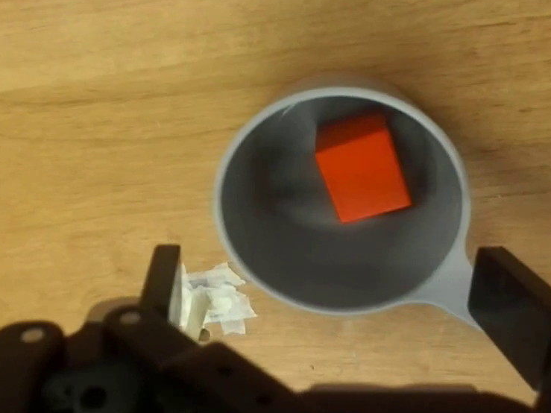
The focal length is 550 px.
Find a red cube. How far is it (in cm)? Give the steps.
Location: (367, 174)
Opposite edges: (345, 120), (374, 216)
Apparent size = √((374 - 345)² + (216 - 120)²) = 100 px
Physical size ≈ 4.0 cm
Depth = focal length × physical size / apparent size = 550 × 4.0 / 100 = 22.0 cm
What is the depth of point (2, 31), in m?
0.246
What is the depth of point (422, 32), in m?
0.214
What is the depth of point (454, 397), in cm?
9.4
